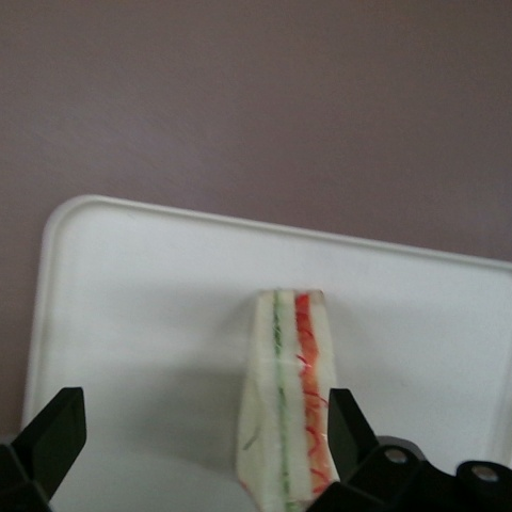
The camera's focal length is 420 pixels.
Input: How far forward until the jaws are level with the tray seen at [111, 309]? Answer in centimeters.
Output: 14.0
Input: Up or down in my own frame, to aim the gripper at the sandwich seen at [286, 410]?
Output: down
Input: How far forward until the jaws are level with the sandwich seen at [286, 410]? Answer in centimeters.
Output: 6.8
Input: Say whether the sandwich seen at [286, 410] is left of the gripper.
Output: No.
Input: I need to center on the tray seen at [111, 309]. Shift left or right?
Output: left
